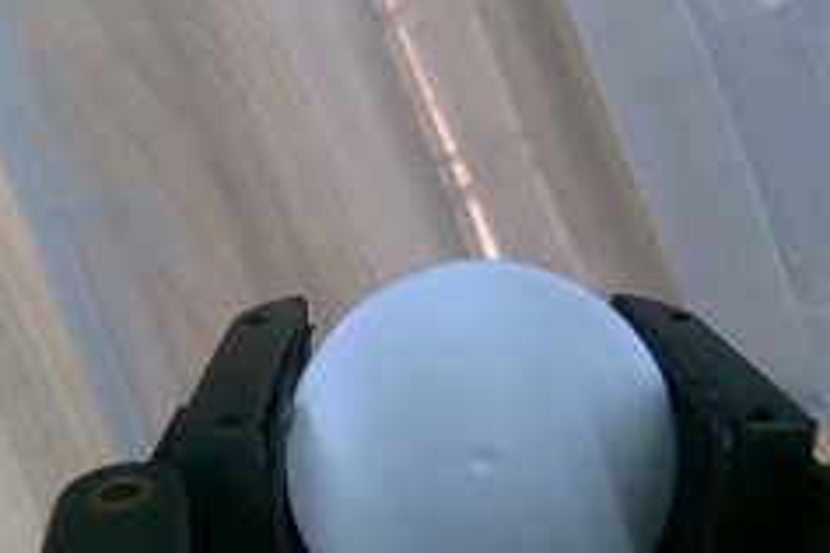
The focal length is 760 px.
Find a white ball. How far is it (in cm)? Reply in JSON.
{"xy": [481, 442], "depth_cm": 7.9}
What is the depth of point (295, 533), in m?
0.082
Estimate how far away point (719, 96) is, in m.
0.285
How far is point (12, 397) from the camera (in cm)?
23.1
